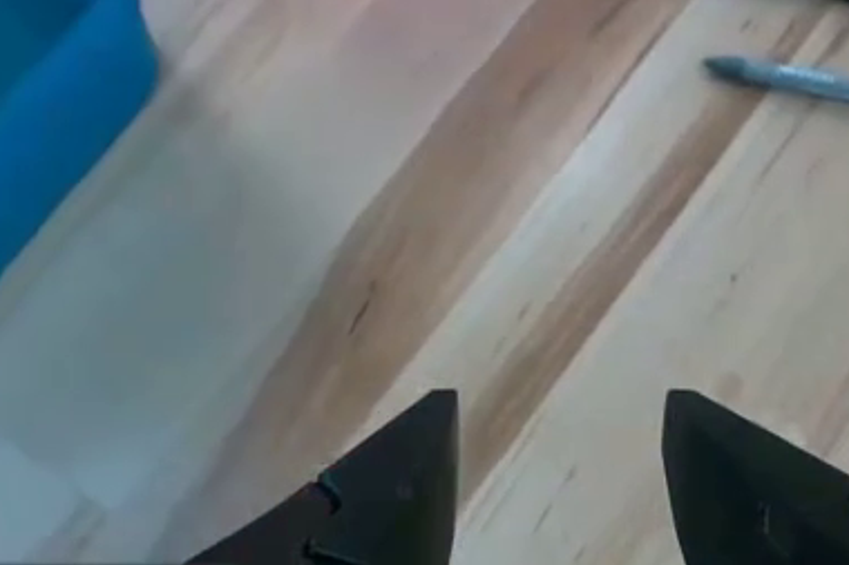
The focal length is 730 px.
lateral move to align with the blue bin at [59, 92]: left 124 mm
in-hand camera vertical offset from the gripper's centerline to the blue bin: up 43 mm
